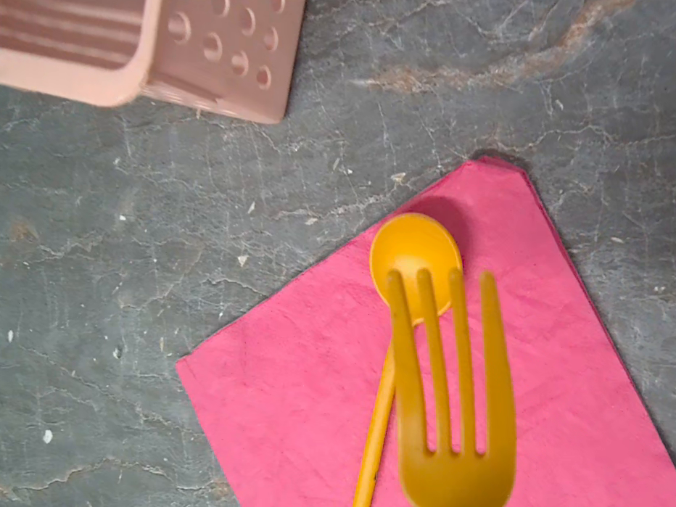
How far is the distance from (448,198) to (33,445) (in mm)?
287

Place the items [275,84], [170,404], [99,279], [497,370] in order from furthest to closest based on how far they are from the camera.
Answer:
[99,279] → [170,404] → [275,84] → [497,370]

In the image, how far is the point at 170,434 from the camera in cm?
28.3

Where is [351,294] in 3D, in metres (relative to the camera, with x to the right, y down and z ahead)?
(0.008, 0.018, 0.228)

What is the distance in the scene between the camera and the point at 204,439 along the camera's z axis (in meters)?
0.273

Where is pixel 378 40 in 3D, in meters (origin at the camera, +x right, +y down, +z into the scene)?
(0.020, -0.088, 0.227)

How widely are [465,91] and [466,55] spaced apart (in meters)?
0.014

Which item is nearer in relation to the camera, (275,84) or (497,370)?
(497,370)

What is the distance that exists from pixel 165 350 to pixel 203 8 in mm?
165

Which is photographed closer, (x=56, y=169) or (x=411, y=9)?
(x=411, y=9)

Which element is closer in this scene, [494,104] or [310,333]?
[494,104]

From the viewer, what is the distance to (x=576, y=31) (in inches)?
7.31

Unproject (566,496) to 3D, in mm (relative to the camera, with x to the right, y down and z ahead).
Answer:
(94, 95, 181)

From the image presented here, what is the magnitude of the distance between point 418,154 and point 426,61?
37mm

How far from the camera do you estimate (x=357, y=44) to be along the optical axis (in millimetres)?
231

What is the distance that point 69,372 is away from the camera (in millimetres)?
317

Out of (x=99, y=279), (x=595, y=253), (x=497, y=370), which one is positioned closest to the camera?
(x=497, y=370)

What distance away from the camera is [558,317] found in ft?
0.603

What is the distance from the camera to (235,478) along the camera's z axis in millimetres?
260

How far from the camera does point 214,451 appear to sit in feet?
0.886

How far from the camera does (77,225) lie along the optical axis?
1.029 feet

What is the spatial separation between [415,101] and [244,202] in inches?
3.83

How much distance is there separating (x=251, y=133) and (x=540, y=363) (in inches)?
6.71
